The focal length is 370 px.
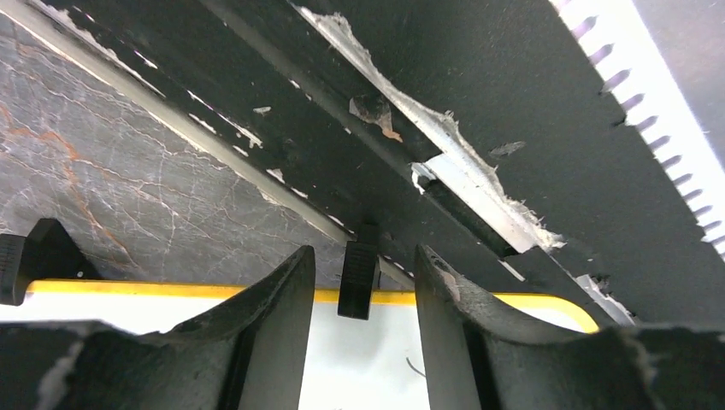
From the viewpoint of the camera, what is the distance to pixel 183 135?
0.473ft

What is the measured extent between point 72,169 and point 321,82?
4.68 inches

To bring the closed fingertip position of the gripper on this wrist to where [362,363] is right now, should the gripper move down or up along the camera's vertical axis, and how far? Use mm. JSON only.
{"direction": "down", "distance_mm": 48}

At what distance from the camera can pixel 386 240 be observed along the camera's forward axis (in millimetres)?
172

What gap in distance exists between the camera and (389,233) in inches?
6.68

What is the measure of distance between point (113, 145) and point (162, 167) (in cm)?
2.0

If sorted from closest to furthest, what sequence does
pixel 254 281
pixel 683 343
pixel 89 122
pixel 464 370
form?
1. pixel 683 343
2. pixel 464 370
3. pixel 89 122
4. pixel 254 281

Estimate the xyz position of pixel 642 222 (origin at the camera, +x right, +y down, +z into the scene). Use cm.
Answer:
(11.4, 0.7, 15.2)

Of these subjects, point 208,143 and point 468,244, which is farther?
point 468,244

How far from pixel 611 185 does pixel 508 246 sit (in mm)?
49

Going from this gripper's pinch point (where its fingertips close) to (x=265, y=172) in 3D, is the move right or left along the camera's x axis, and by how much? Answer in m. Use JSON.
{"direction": "left", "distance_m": 0.041}

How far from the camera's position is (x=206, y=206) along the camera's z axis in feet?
0.545

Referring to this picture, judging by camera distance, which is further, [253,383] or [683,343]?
[253,383]

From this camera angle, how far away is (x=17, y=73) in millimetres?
132

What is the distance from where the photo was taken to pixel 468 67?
0.385 ft

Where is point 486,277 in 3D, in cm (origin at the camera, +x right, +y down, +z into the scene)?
(5.9, 3.5, 18.5)

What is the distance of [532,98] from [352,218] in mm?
85

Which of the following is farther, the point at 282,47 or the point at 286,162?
the point at 286,162

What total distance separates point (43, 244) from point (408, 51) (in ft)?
0.607

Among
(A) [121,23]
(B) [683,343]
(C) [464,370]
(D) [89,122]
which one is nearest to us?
(B) [683,343]

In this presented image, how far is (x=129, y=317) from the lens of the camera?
0.522 feet

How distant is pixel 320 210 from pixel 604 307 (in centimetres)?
15.4

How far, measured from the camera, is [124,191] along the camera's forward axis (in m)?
0.164

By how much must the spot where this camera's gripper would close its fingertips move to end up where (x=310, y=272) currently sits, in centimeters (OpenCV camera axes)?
(-1.8, 0.5, -1.9)

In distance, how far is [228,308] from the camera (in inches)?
3.37

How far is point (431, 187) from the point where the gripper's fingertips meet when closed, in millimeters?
38

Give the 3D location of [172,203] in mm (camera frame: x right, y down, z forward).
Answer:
(-89, -1, 167)
